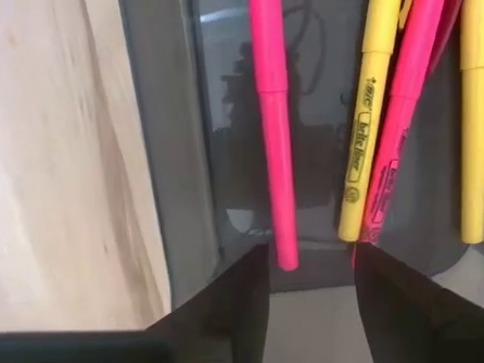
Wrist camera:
Give me the depth of the yellow marker near (374, 86).
~13.4 cm
Give me the depth of the pink marker near (280, 204).
~14.1 cm
Gripper-frame vertical error to the pink marker near (280, 204)?
Up: 0.4 cm
What left-right shift would put the TCP in line with the yellow marker near (374, 86)?
Right: 2.5 cm
side-to-side offset of the pink marker near (280, 204) from fingertips
Left: 1.1 cm
